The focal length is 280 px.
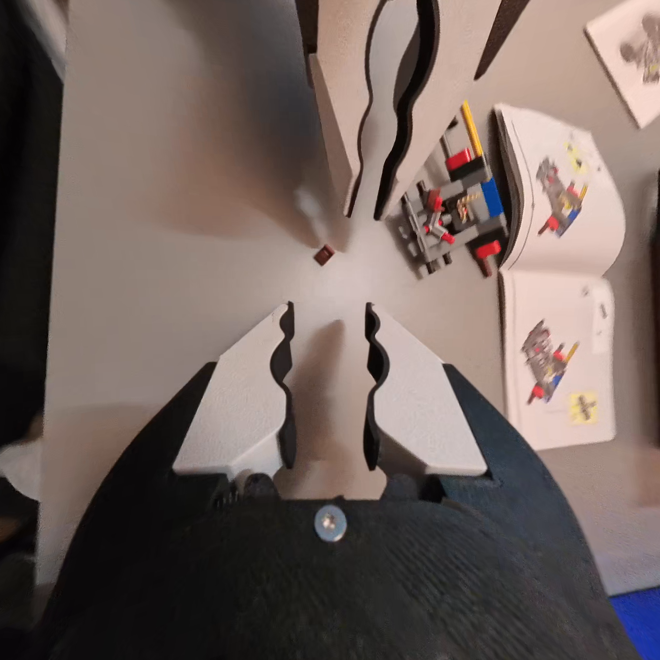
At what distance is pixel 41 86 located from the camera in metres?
0.151

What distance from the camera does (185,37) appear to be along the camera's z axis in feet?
0.542

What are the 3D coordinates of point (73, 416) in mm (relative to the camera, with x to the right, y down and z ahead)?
(-130, 44, 140)

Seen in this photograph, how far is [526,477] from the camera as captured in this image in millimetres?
61

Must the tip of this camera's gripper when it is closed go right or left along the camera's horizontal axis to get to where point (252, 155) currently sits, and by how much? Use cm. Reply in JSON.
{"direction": "left", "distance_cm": 4.8}

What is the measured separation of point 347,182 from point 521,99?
0.211m

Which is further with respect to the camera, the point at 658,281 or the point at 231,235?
the point at 658,281

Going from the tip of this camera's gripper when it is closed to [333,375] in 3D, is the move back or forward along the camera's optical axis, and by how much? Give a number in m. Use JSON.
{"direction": "forward", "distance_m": 0.022}

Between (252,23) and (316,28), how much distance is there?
4.94 inches

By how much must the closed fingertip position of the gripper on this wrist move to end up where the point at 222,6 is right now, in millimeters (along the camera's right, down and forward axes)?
(-67, -186, 19)

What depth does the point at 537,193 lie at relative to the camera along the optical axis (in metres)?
0.195

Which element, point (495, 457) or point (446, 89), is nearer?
point (495, 457)

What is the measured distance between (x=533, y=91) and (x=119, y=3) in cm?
29.8

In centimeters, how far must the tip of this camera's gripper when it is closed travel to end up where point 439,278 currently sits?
9.3

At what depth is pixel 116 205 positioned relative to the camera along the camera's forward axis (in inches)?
5.95

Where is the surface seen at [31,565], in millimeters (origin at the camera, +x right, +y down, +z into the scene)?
(-280, 221, 259)

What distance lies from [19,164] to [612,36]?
47.1 cm

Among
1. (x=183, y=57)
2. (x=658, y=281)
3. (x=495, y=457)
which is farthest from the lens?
(x=658, y=281)

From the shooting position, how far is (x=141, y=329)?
0.492 ft

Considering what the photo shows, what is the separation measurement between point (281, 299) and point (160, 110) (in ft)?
0.420

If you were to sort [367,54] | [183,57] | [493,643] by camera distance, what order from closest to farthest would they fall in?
[493,643]
[367,54]
[183,57]

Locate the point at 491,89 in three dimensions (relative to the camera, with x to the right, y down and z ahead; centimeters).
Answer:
(12.8, -19.1, 22.0)

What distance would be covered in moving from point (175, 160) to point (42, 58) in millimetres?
87

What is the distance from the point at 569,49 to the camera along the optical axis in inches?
9.59

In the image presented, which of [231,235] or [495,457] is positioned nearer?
[495,457]

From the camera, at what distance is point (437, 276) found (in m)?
0.198

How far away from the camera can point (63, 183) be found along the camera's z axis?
14.5cm
